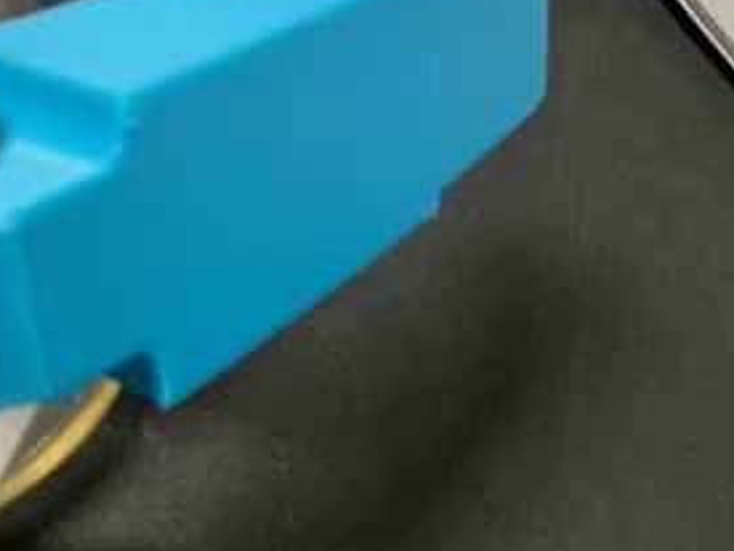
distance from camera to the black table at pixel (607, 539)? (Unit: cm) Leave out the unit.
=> 20.3
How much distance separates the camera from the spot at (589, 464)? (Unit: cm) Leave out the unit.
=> 21.1
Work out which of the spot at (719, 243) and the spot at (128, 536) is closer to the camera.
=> spot at (128, 536)
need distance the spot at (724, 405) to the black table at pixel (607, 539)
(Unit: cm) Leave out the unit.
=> 4.0
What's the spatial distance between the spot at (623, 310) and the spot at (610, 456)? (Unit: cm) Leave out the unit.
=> 3.5
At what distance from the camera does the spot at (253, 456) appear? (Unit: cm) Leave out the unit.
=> 20.1
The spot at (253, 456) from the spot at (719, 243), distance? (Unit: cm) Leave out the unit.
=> 11.4
